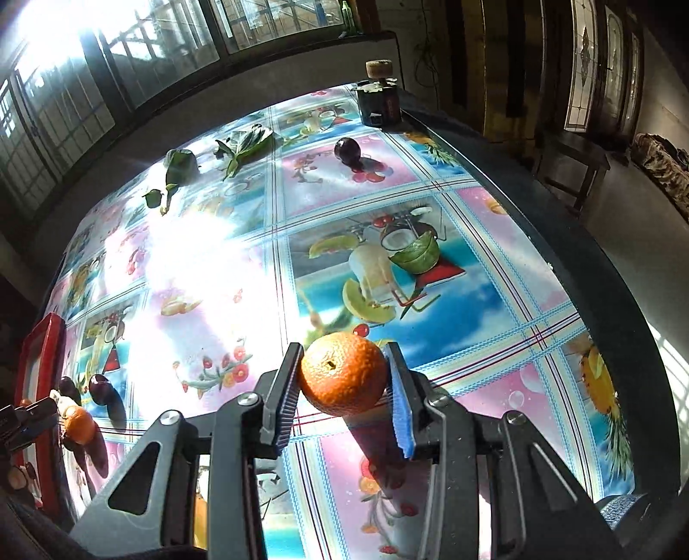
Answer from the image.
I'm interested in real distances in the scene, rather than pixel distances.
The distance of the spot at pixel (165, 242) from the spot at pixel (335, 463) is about 10.8 inches.
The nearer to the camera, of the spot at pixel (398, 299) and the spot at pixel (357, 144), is the spot at pixel (398, 299).
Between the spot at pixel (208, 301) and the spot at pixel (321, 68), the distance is 46.9 inches.
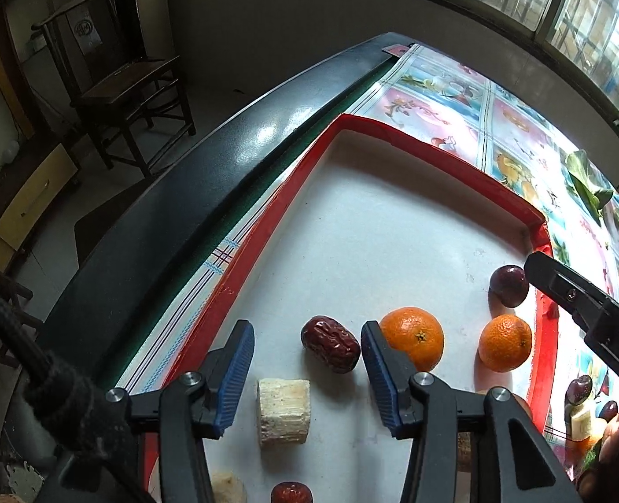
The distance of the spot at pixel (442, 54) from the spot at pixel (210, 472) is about 24.2 inches.
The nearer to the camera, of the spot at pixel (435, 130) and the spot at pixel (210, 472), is the spot at pixel (210, 472).
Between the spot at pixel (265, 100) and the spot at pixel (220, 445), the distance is 10.8 inches.
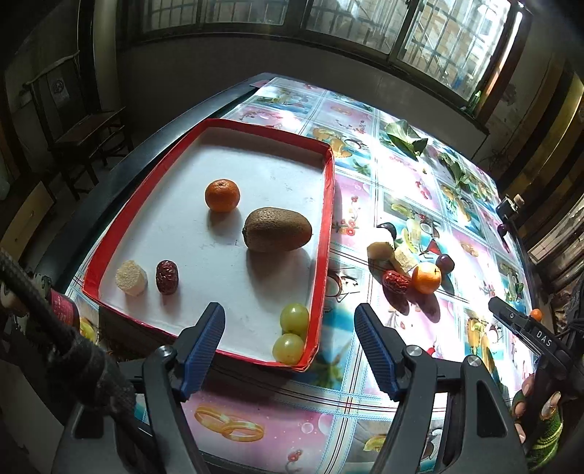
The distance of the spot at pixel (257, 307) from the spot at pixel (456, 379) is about 6.1 inches.
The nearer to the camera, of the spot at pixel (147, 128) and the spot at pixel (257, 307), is the spot at pixel (257, 307).
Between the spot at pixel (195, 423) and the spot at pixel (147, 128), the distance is 80.5 inches.
